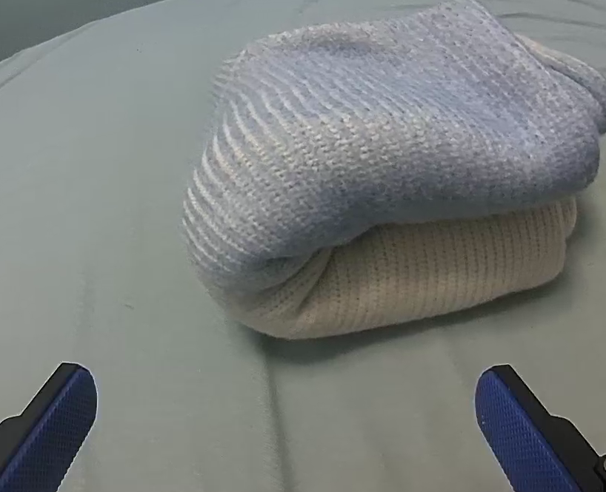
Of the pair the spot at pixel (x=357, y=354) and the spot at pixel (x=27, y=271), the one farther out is the spot at pixel (x=27, y=271).
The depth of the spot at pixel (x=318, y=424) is 25 cm.
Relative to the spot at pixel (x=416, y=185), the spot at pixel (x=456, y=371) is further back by 6 cm.
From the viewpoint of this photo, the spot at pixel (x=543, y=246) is 24 cm away.
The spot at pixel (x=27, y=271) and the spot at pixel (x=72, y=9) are 133 cm apart.
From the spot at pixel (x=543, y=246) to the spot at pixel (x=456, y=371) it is 9 cm.
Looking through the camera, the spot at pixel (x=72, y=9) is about 123 cm away.
